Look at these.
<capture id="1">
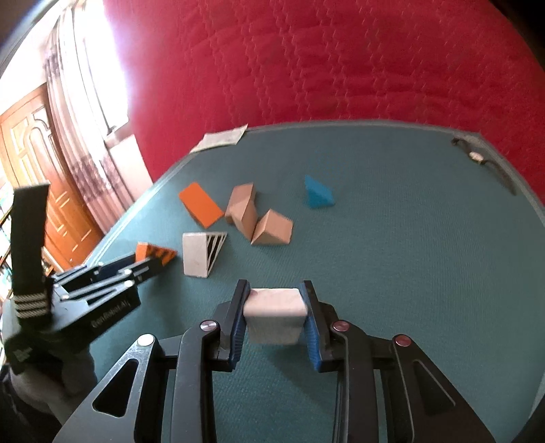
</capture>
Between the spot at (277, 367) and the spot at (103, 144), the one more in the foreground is the spot at (277, 367).
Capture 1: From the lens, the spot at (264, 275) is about 0.174 m away.
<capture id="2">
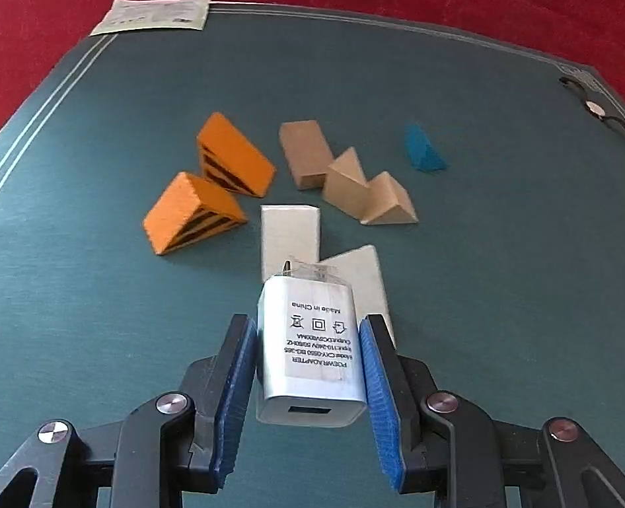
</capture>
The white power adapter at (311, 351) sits 0.105 m from the camera.
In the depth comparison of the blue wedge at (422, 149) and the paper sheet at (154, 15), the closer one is the blue wedge.
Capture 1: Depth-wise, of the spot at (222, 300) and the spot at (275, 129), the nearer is the spot at (222, 300).
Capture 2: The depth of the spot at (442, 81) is 0.392 m.
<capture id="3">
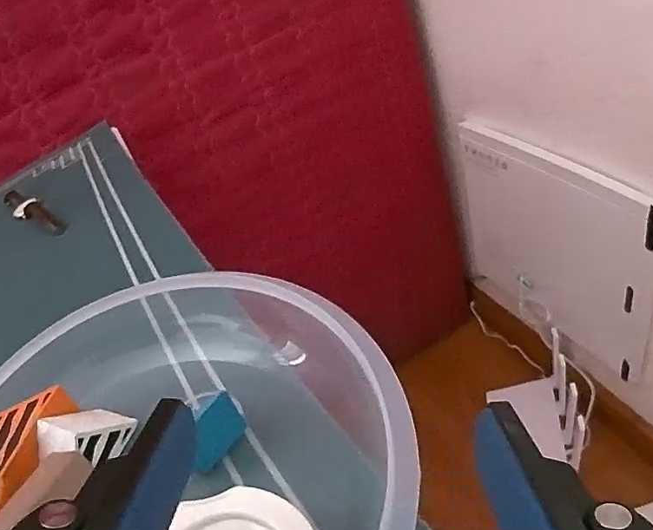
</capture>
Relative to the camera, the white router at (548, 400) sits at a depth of 0.911 m.
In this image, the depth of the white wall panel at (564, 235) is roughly 0.748 m.
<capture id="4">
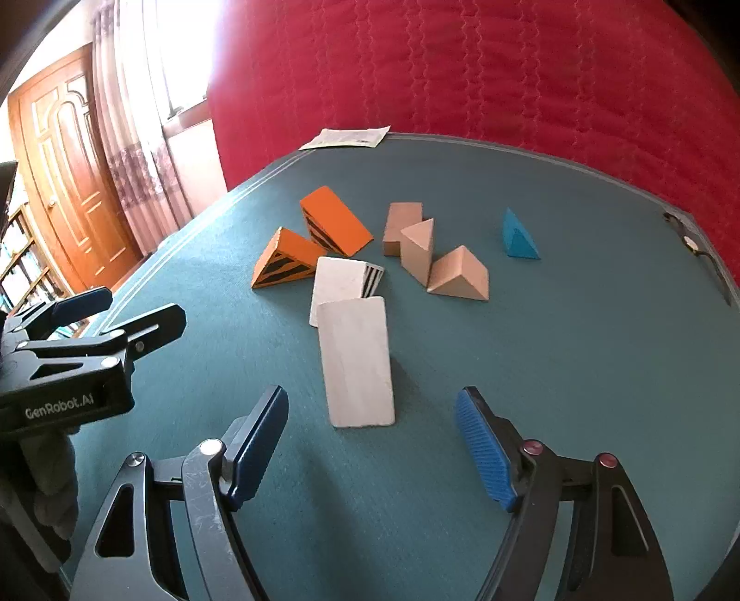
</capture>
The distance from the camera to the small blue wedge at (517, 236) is 0.178 m.
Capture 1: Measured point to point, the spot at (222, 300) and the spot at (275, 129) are 0.427 m apart.
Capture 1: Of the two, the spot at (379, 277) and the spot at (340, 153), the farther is the spot at (340, 153).
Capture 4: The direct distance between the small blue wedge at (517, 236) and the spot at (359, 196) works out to 0.166 m.
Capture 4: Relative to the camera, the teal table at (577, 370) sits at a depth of 0.125 m.
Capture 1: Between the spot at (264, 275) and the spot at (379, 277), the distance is 0.094 m.
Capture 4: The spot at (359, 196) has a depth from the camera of 0.278 m.
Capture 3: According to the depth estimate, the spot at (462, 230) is 1.043 m from the camera.
